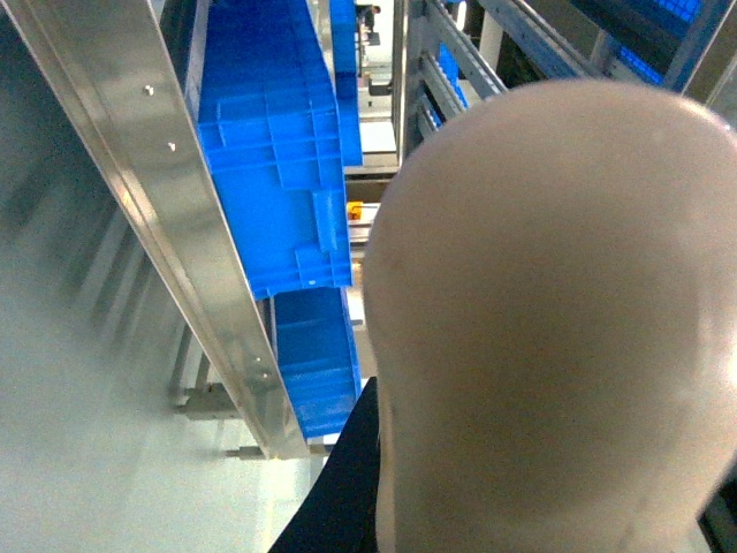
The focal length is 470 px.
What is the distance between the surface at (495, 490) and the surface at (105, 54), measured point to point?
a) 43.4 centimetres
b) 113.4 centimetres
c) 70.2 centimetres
a) 43.4 centimetres
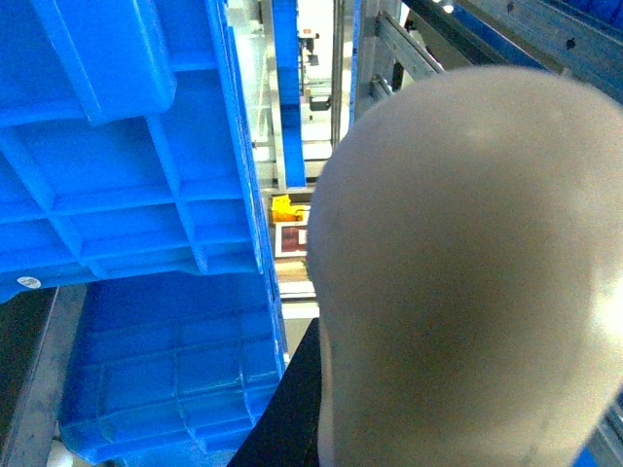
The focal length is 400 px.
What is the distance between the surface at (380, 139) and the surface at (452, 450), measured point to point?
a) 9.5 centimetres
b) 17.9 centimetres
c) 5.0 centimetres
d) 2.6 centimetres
c) 5.0 centimetres
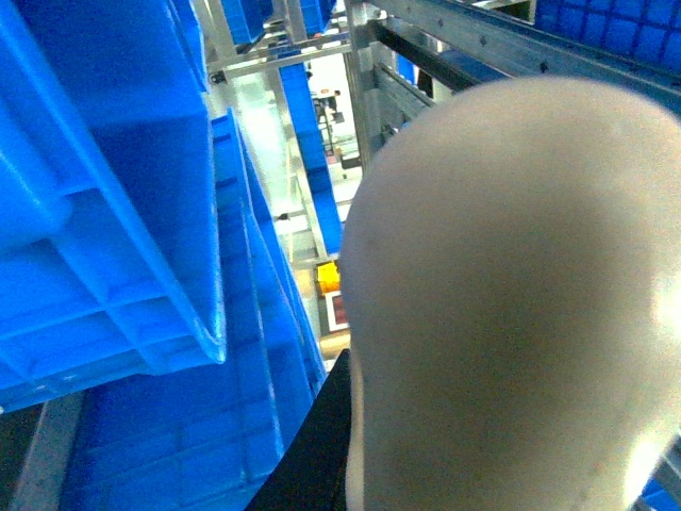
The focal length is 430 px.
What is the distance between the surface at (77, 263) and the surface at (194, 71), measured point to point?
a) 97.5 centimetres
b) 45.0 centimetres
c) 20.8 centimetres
b) 45.0 centimetres
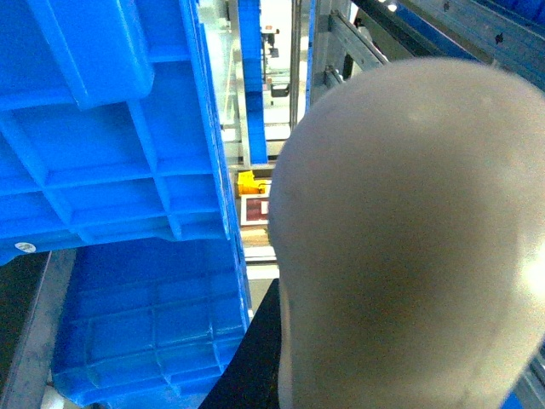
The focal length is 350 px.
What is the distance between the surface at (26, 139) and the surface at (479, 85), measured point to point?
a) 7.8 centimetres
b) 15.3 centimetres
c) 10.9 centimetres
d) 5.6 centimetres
b) 15.3 centimetres
